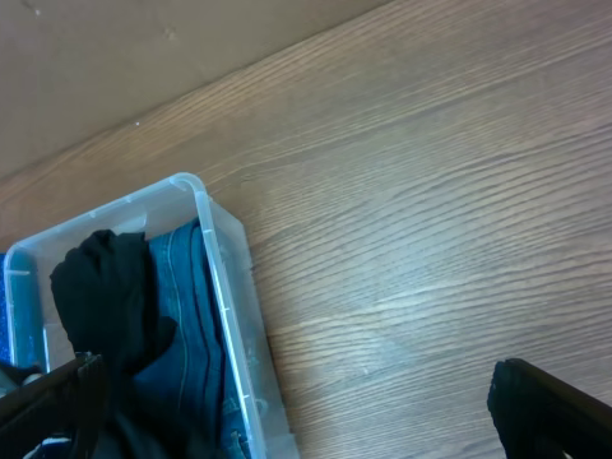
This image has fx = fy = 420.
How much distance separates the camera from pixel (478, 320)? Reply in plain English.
In camera coordinates, pixel (478, 320) has a depth of 44.8 cm.
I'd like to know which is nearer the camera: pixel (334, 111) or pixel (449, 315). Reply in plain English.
When pixel (334, 111) and pixel (449, 315) are compared by distance to the camera, the closer is pixel (449, 315).
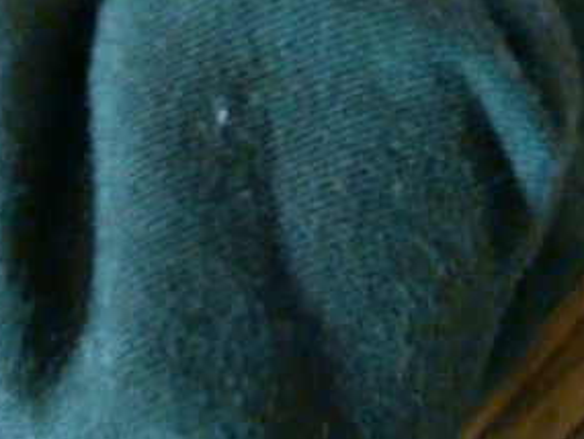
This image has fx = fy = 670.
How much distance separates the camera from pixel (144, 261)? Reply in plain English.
In camera coordinates, pixel (144, 261) has a depth of 5.9 cm.
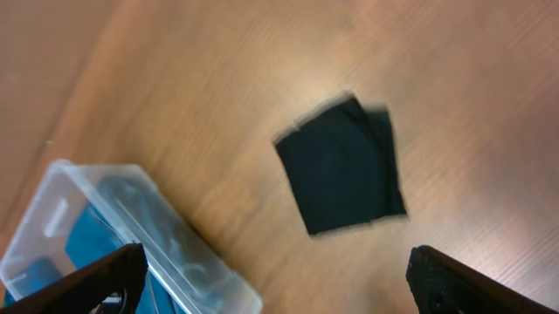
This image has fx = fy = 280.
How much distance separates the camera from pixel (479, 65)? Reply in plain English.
In camera coordinates, pixel (479, 65) has a depth of 33.4 cm.
